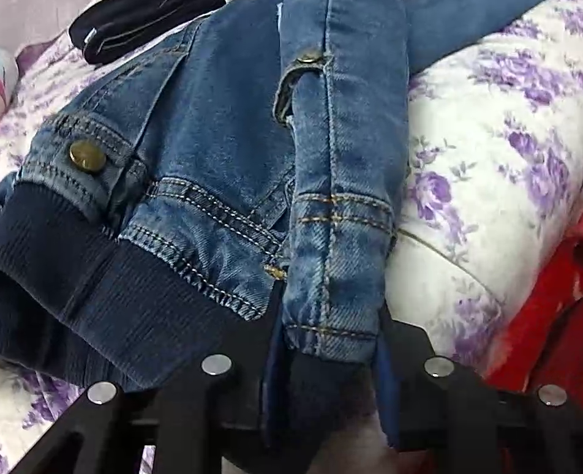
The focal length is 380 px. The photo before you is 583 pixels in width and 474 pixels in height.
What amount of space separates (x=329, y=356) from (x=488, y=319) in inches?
2.93

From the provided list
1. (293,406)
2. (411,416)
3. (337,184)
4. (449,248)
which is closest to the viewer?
(411,416)

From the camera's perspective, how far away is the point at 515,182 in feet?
0.473

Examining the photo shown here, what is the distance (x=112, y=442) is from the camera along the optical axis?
5.8 centimetres

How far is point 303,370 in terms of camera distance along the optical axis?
9.5 cm

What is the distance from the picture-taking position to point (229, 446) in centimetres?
6.9

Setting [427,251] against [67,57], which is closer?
[427,251]

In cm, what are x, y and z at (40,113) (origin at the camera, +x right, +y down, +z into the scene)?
(-35.5, -16.0, 41.9)

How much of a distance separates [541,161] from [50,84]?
718 millimetres

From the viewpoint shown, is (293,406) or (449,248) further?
(449,248)

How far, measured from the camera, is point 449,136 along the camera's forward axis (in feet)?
0.540

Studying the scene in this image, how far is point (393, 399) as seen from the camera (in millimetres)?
73

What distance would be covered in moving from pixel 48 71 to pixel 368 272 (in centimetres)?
79.3

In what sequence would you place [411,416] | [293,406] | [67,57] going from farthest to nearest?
[67,57], [293,406], [411,416]

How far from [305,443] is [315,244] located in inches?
2.18

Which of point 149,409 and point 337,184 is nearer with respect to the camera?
point 149,409

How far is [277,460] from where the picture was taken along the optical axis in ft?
0.283

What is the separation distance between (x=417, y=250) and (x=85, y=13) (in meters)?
0.728

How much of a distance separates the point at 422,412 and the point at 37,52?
1.008 m

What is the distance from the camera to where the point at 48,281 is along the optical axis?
123 millimetres

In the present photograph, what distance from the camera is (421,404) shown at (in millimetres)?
70

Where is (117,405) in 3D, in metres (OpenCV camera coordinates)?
(-0.037, 0.035, 0.067)

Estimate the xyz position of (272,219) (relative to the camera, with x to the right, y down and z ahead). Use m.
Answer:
(-0.008, -0.007, 0.147)
